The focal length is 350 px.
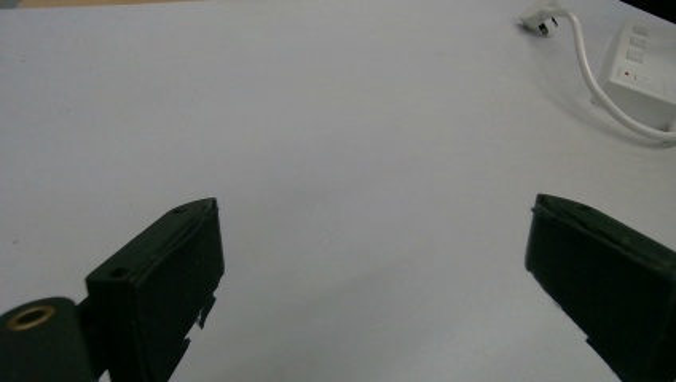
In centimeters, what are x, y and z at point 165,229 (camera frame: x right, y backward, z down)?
(-3.6, -7.1, 0.8)

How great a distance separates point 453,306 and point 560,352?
1.96 inches

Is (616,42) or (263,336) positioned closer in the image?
(263,336)

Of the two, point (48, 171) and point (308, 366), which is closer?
point (308, 366)

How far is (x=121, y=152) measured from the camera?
21.1 centimetres

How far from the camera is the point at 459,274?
178 mm

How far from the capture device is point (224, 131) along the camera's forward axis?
0.767 feet

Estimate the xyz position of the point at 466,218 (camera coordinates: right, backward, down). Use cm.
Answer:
(7.6, -20.4, 1.6)

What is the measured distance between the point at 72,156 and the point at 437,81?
0.279m

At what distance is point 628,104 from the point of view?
0.963ft

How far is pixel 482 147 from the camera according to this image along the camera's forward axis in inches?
9.91

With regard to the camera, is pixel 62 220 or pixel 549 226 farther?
pixel 62 220

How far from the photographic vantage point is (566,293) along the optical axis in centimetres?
8.0

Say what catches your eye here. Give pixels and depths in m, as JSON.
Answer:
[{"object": "strip", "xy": [643, 75], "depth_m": 0.306}]

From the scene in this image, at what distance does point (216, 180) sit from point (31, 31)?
0.813ft

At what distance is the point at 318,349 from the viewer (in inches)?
5.76

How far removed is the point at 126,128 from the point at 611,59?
42.4 cm

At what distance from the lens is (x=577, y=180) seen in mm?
238
